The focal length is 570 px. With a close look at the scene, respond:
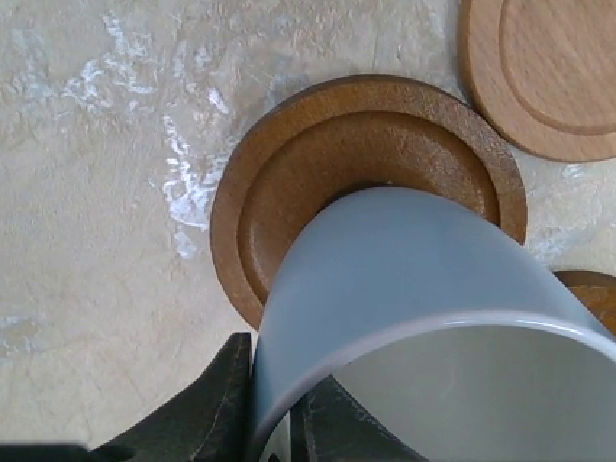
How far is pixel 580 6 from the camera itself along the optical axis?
169 mm

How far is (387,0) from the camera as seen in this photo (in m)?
0.173

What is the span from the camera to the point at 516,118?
0.182 meters

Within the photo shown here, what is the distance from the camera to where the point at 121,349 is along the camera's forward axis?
22.7 cm

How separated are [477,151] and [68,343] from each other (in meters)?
0.173

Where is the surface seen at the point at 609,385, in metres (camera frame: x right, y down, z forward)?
(0.061, 0.031, 0.112)

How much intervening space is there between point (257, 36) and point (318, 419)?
128 millimetres

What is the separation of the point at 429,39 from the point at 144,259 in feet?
0.412

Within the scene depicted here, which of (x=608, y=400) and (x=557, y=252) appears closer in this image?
(x=608, y=400)

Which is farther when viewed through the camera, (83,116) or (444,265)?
(83,116)

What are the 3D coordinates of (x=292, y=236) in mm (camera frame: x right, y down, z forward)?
(-6, 2, 196)

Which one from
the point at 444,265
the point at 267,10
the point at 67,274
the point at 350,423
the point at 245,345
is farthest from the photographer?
the point at 67,274

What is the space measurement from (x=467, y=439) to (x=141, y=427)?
10.5cm

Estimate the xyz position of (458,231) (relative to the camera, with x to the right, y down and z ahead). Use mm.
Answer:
(34, 0, 128)

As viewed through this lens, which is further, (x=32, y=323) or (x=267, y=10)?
(x=32, y=323)

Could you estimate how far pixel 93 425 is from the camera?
245 millimetres

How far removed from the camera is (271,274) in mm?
202

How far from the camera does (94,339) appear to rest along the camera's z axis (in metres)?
0.225

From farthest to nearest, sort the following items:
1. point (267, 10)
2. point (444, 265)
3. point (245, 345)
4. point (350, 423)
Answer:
point (267, 10)
point (245, 345)
point (444, 265)
point (350, 423)

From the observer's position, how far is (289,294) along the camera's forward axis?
5.02 inches

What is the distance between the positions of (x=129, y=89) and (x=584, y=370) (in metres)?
0.153

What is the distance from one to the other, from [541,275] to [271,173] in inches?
3.84

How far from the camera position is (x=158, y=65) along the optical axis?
18.0cm
